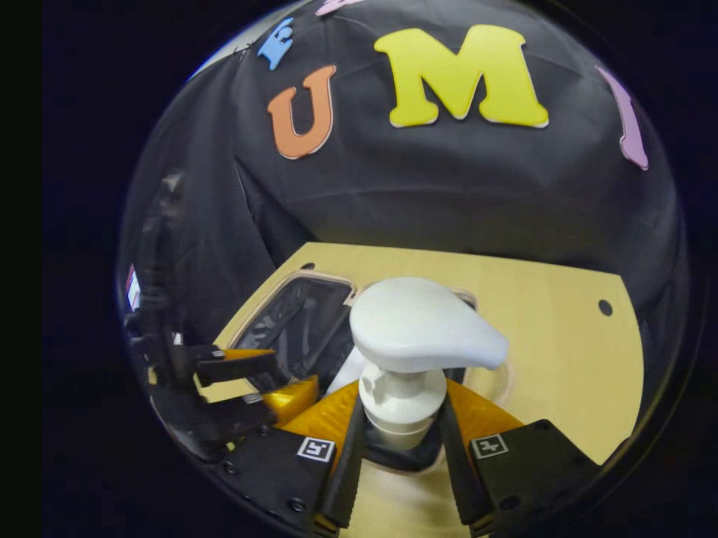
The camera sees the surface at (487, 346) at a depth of 6.8cm.
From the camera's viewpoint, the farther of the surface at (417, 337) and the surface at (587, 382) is the surface at (587, 382).
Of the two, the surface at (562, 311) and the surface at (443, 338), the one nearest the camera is the surface at (443, 338).
